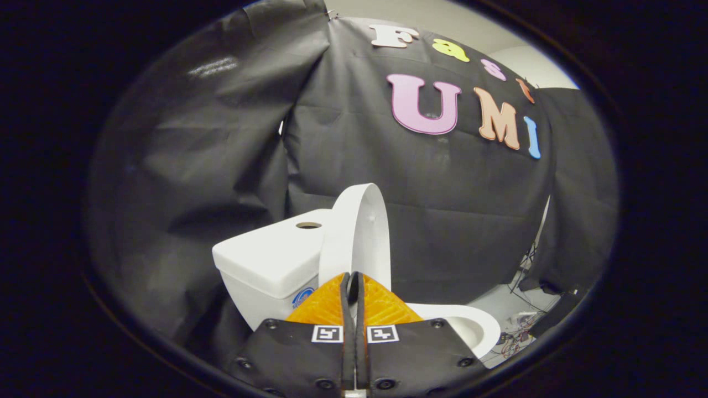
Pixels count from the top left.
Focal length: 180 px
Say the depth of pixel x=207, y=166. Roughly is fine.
302 millimeters
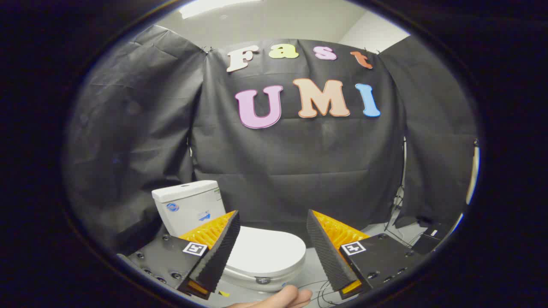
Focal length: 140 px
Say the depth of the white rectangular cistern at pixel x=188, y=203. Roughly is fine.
467 millimeters
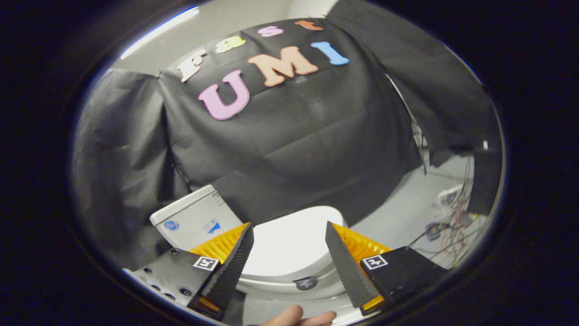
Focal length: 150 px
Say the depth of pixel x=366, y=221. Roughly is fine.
780 millimeters
